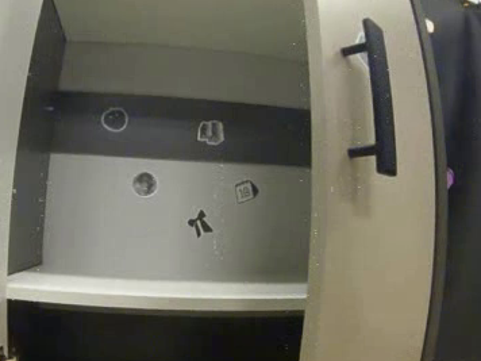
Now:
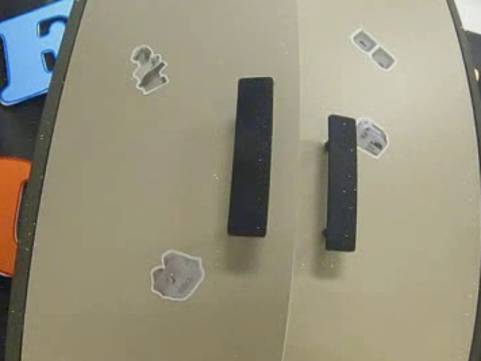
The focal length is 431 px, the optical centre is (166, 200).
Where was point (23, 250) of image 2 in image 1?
moved
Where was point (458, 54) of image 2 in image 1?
[409, 7]
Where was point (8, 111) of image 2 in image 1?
out of view
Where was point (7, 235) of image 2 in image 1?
out of view
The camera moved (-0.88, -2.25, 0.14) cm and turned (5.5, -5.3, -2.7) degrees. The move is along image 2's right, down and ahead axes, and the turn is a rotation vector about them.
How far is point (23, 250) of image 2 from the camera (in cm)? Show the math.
In image 1: it moved, so can't triangulate
Estimated depth ≈ 42.9 cm
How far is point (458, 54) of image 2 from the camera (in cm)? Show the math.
In image 1: (409, 7)
Lens distortion: too large to triangulate
Estimated depth ≈ 45.3 cm
